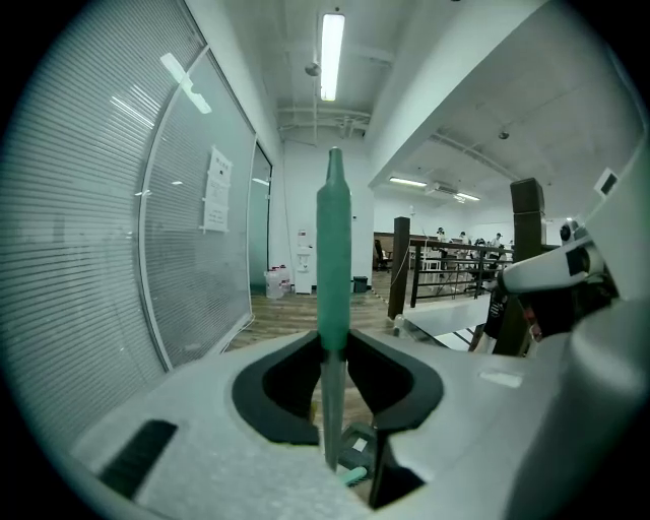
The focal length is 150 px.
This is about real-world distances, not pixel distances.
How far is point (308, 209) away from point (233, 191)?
5.591 ft

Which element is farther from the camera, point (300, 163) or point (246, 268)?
point (300, 163)

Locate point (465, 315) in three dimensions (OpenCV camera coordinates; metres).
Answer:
(2.222, 0.940, 1.929)

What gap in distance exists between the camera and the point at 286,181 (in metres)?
2.815

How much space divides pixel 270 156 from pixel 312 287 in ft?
8.128

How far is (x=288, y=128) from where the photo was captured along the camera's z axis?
2.417m

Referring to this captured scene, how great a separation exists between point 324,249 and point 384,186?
5.598 metres

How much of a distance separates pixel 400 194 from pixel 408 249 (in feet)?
13.147

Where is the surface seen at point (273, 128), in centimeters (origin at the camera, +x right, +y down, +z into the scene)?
(-95.4, -223.3, 210.2)

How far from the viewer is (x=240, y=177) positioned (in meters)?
1.402

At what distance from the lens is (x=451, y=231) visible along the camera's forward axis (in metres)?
4.981

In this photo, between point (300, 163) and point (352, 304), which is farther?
point (300, 163)

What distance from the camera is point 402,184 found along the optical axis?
459.9 cm

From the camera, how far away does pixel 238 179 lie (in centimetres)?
136.6

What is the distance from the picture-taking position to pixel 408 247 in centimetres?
174.9

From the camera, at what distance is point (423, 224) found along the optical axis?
494.4cm

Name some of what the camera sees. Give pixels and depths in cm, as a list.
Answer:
- handle (332, 265): 9.2 cm

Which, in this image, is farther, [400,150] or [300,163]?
[300,163]
